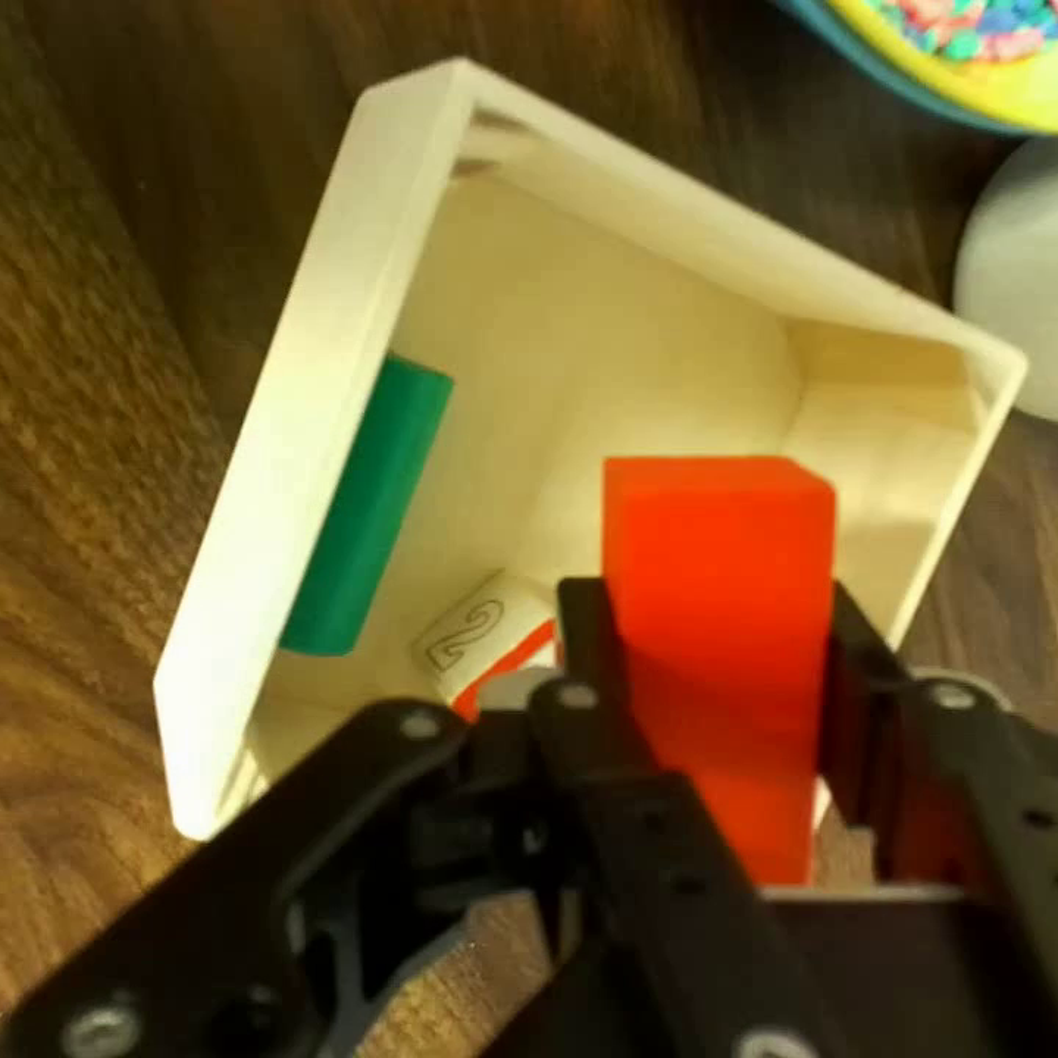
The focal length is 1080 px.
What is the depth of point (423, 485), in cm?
24.1
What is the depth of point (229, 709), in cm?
17.8
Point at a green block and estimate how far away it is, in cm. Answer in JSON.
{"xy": [371, 509], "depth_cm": 21.5}
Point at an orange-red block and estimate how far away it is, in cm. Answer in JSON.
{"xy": [723, 560], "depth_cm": 14.7}
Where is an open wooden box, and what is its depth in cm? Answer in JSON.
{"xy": [287, 418], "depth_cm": 19.6}
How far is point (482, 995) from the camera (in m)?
0.297
